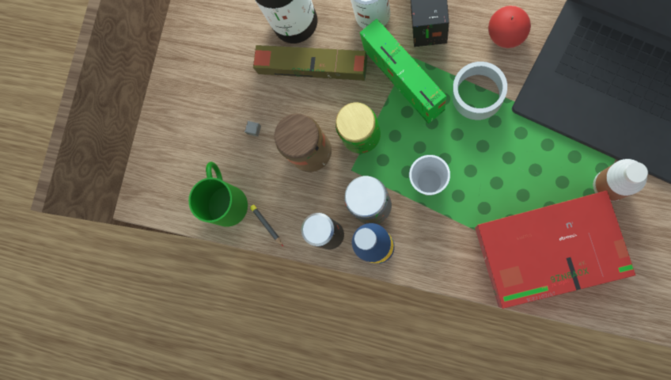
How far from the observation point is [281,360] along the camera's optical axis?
1908 millimetres

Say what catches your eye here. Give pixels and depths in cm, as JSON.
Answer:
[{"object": "block", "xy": [252, 128], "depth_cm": 113.1}, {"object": "can", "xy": [322, 231], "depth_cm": 97.2}, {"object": "cup", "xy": [430, 175], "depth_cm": 108.9}, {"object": "box", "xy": [554, 250], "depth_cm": 98.4}]

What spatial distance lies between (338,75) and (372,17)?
0.12m

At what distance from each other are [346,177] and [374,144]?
81 mm

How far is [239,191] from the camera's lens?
110.5 cm

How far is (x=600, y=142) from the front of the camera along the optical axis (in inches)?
41.21

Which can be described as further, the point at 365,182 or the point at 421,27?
the point at 421,27

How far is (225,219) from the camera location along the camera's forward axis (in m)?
1.06

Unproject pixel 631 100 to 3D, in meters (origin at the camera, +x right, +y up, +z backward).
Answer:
(0.505, 0.152, -1.048)

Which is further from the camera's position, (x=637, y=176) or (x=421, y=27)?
(x=421, y=27)

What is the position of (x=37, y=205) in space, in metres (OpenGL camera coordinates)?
(-0.466, -0.024, -0.959)

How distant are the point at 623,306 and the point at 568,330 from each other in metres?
0.84

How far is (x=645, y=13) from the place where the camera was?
3.382ft

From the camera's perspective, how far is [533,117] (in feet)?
3.51

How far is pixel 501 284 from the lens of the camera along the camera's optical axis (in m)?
0.99

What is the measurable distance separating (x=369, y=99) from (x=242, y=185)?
0.28 meters

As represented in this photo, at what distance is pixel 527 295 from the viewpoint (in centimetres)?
98.0

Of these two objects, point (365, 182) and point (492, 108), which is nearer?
point (365, 182)
